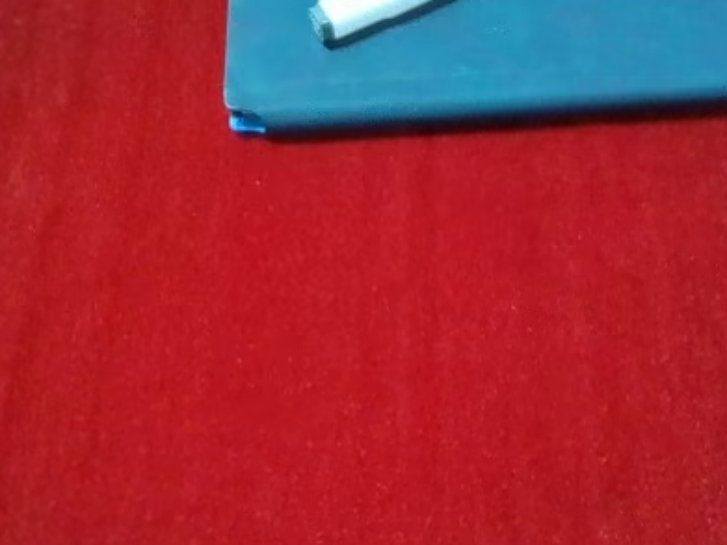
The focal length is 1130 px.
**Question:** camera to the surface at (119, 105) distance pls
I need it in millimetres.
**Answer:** 459

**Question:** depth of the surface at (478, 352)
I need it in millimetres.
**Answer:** 389

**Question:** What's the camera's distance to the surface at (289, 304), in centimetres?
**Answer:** 40.4

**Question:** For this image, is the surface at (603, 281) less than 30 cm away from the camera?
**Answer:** No

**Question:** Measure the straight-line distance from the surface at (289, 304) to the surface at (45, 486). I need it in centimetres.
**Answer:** 10.3

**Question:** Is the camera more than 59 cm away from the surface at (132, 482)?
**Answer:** No

